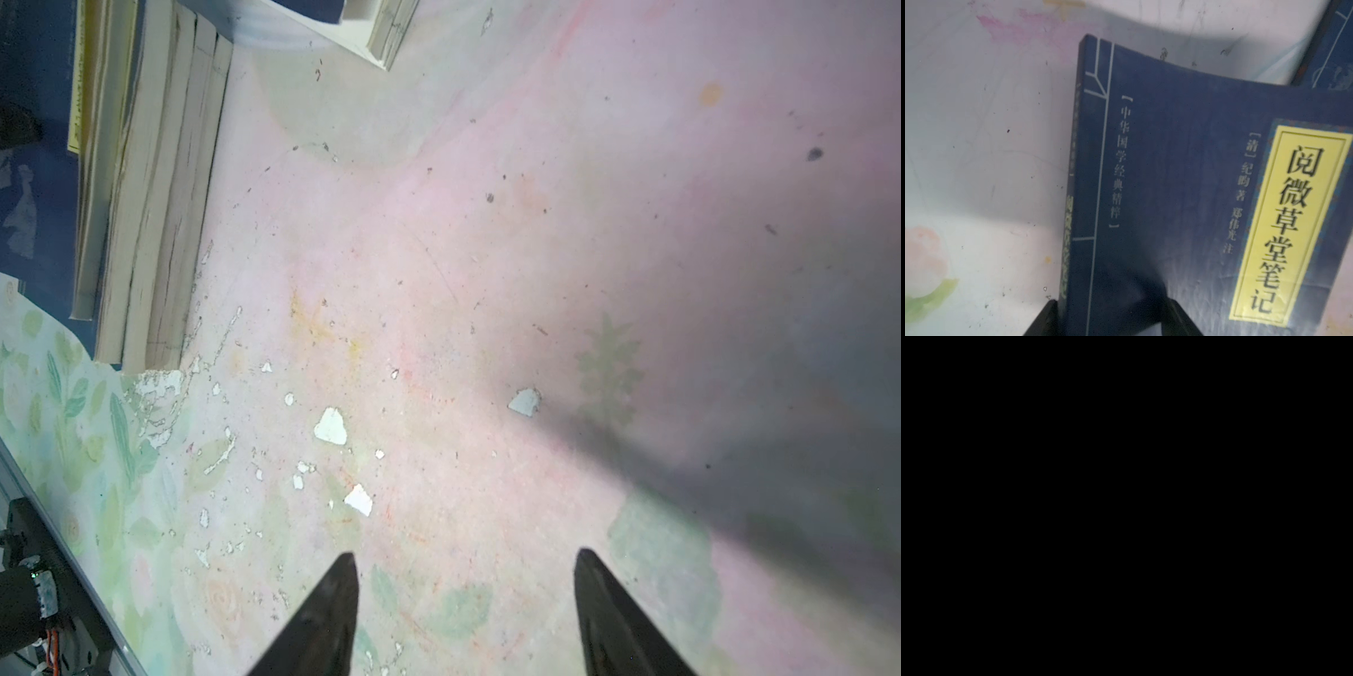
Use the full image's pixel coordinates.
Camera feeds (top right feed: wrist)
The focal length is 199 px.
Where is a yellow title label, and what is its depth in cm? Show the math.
Location: (1289, 226)
Opposite edges: (1267, 324), (1315, 129)
Size in pixels = √((1315 − 1267)² + (324 − 129)²) = 201 px
True size ≈ 9.1 cm
Depth = focal length × true size / size in pixels = 199 × 9.1 / 201 = 9.0 cm
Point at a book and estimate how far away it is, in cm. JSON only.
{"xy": [1187, 198], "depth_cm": 9.3}
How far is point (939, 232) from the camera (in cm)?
12.7
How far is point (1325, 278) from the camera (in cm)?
10.0
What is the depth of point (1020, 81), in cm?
12.0
